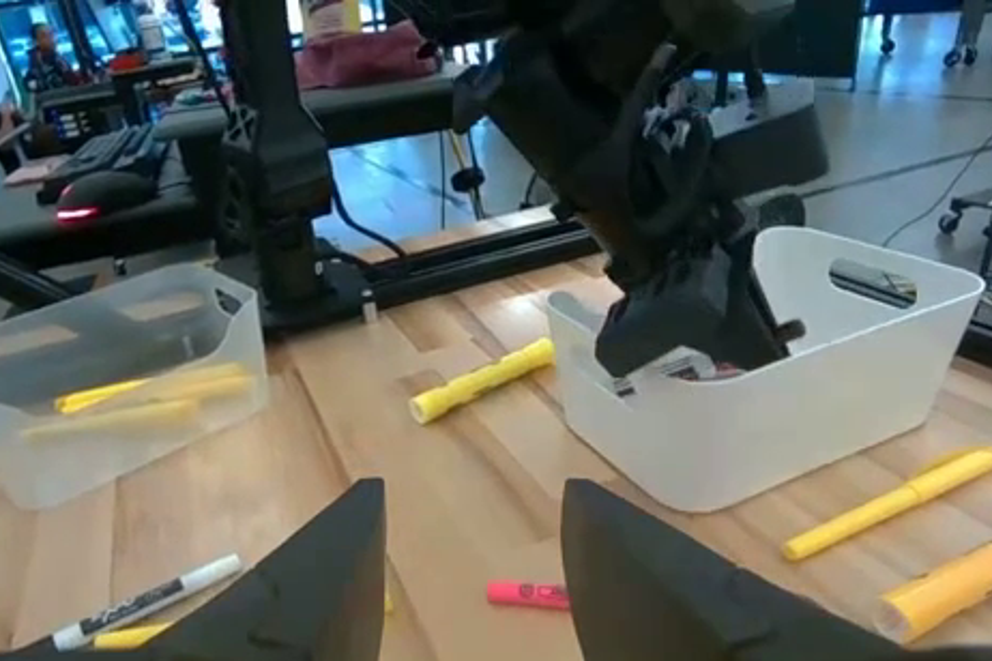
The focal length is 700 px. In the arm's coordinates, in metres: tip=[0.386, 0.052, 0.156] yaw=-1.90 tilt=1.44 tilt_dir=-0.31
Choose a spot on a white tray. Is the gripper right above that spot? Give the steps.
White tray: pixel (806, 365)
Where the gripper would land: below the picture
Error right in the picture ≈ 0.155 m
Error up in the picture ≈ 0.193 m
Picture right, in the arm's axes = (cos(yaw), sin(yaw)) = (cos(-1.90), sin(-1.90)) = (-0.323, -0.946)
Picture up, in the arm's axes = (-sin(yaw), cos(yaw)) = (0.946, -0.323)
Move = error right × picture right + error up × picture up = 0.155 × (-0.323, -0.946) + 0.193 × (0.946, -0.323) = (0.133, -0.209) m
Goal = tip + move = (0.386, 0.052) + (0.133, -0.209) = (0.519, -0.157) m
Distance to move = √(0.133² + (-0.209)²) = 0.248 m
Lined up (within 0.02 m)? 0.248 ≥ 0.02, so no
